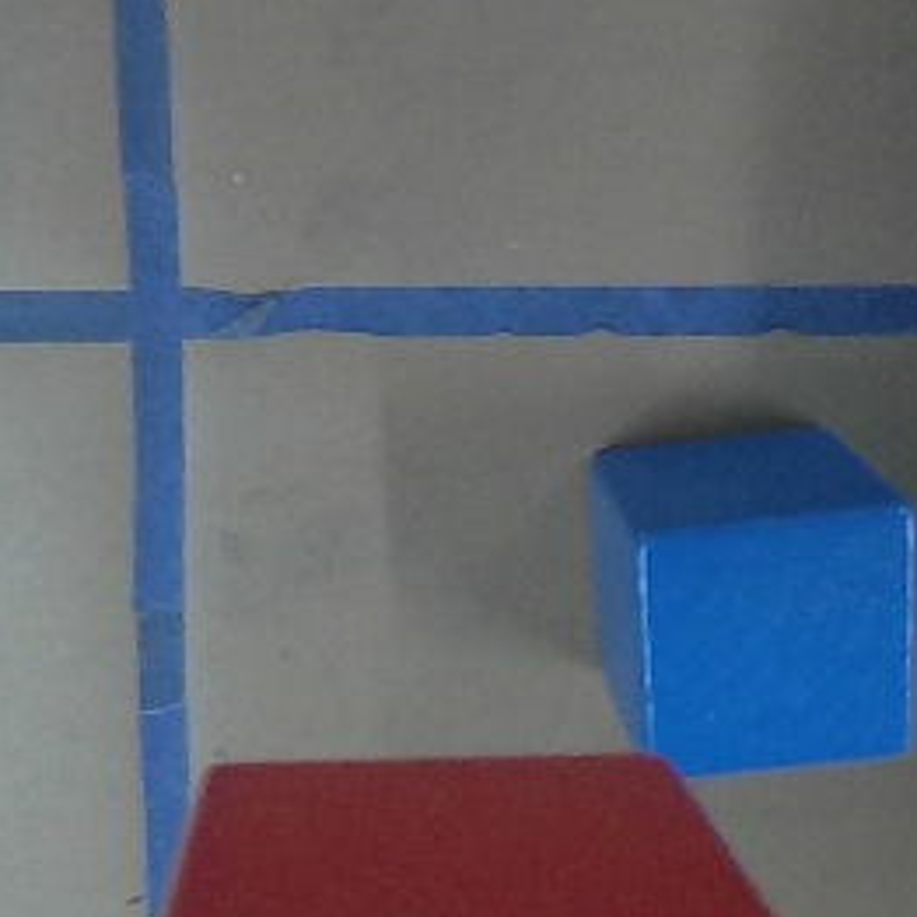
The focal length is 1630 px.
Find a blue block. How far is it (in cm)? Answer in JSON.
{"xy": [761, 554], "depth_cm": 28.1}
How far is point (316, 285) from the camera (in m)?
0.313
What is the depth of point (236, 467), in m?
0.326
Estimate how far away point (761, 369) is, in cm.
32.1
